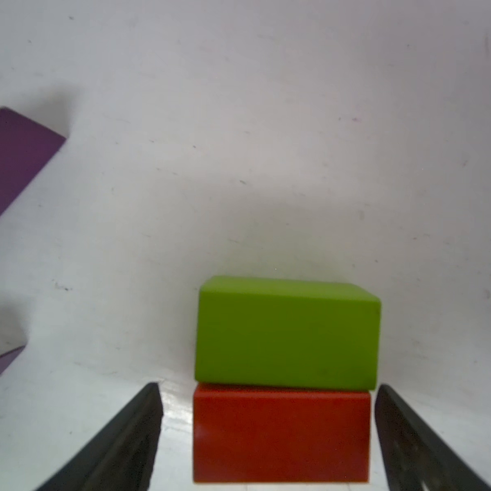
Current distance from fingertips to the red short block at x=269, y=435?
0.012 m
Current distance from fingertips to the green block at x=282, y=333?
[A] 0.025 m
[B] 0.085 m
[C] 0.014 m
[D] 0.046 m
[A]
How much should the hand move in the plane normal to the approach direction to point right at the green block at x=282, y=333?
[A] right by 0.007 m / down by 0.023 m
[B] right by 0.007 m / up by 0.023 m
[B]
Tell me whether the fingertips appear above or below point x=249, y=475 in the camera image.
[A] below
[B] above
[B]
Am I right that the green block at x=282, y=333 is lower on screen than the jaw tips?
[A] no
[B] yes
[A]
